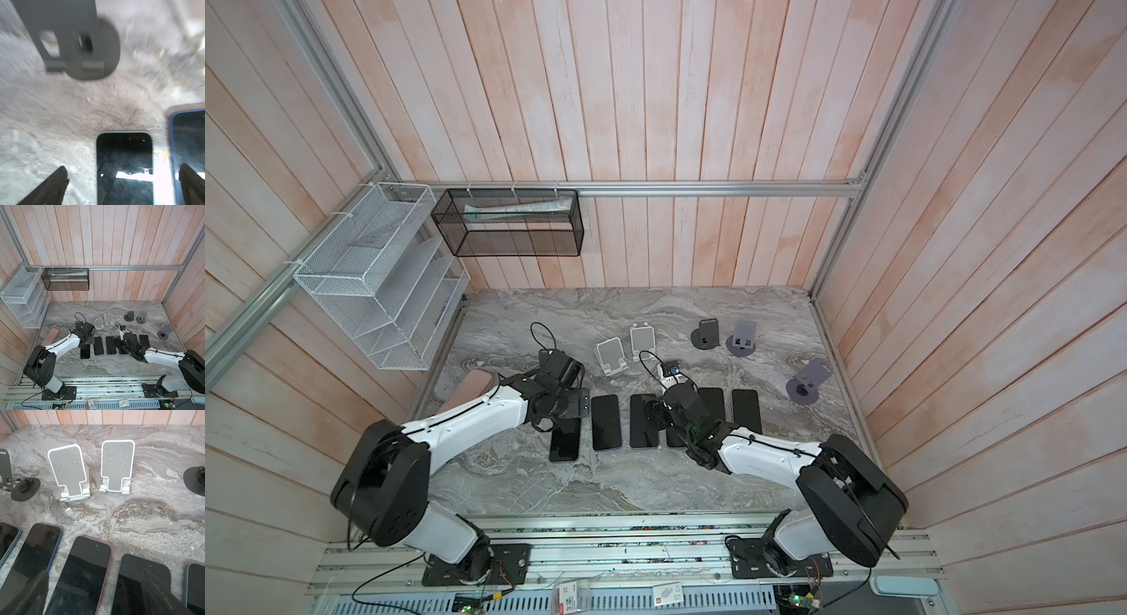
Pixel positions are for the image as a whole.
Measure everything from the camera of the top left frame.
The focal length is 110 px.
Q1. Range to the dark grey phone stand at (75,44) in cm? Just the number.
A1. 9.8

Q2. How much more depth does the spot at (66,168) have than the spot at (87,33) in cm? Just the number.
A2. 6.6

Q3. depth from camera for the spot at (131,78)
(Unit: cm) Just the number.
A3. 14.7

